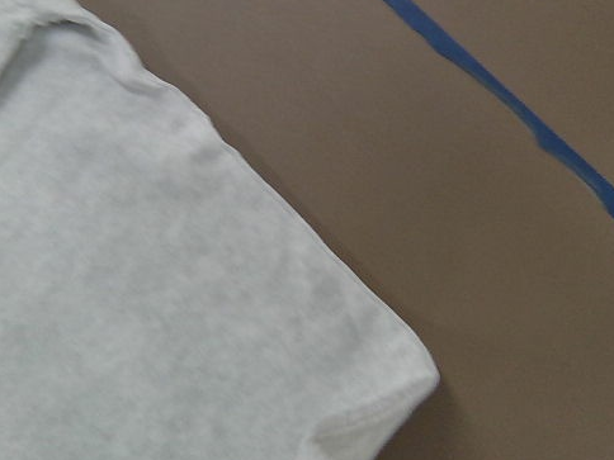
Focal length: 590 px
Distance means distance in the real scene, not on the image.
distance point (311, 47) and point (353, 98)
Reply in plain English.
Answer: Around 0.037 meters, point to point.
distance from camera to point (36, 246)? Reply in plain English.
Answer: Point (36, 246) sits about 0.304 meters away.
Depth reading at point (137, 321)? Reply in plain English.
Answer: It's 0.289 meters away.
Looking at this photo, what's the depth of point (580, 436)? Reply in plain English.
Answer: That's 0.268 meters.
